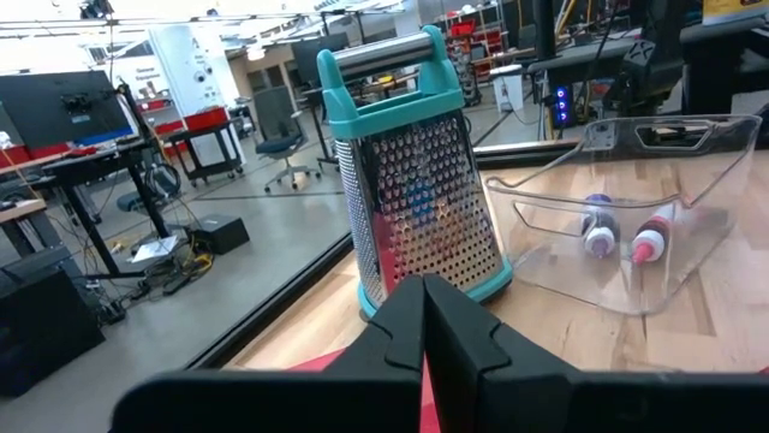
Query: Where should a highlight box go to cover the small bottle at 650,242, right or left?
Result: right
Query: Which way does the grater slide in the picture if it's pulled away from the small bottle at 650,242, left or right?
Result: left
